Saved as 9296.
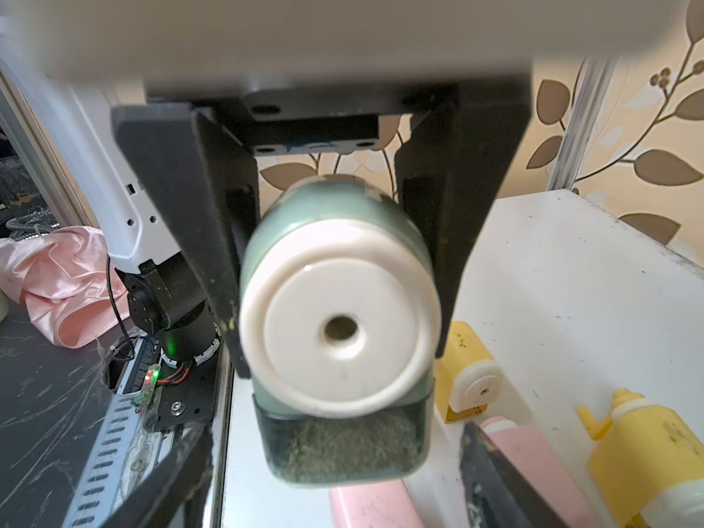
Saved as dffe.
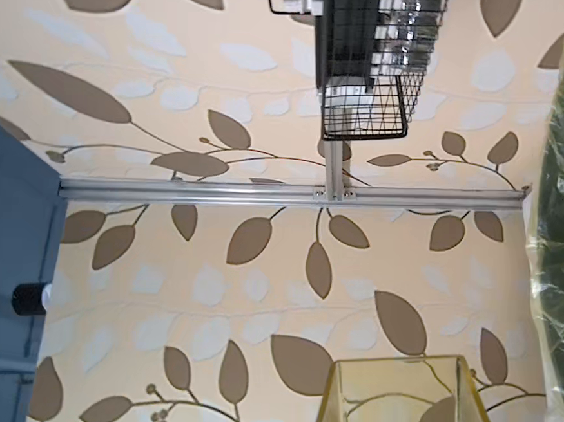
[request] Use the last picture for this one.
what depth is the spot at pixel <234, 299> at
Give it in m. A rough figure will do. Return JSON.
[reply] {"estimate_m": 0.93}
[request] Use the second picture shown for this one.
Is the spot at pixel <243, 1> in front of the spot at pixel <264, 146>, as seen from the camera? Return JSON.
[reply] {"estimate": true}
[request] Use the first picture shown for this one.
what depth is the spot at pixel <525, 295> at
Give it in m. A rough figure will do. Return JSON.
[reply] {"estimate_m": 0.47}
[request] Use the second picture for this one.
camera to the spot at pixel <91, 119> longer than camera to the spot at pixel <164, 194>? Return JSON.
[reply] {"estimate": false}
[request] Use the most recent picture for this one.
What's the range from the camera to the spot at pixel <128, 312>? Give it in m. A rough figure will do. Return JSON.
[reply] {"estimate_m": 0.98}
